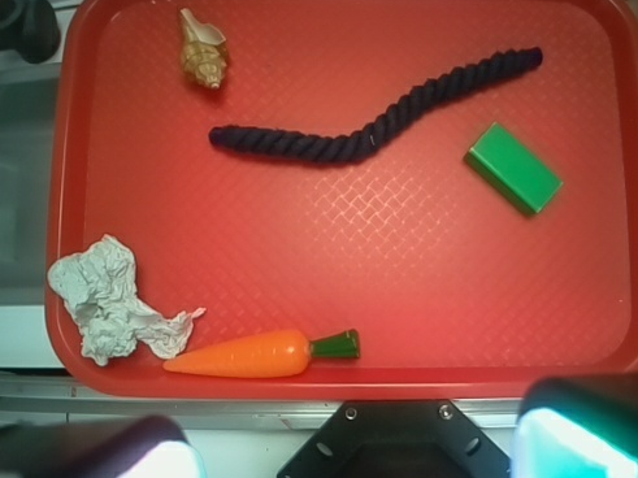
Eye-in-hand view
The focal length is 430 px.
What is the direct line distance between the seashell at (205, 50) and the tray at (360, 259), in centimetres? Round it.
16 cm

Check whether the width of the green block is under 5.4 cm. (Y/N)
Y

What's the range from the camera to the seashell, in centimetres? Round it.
26 cm

I'm wondering how far the orange carrot at (247, 356) is from the green block at (515, 168). Give it in centimetres. Round it.
21 cm

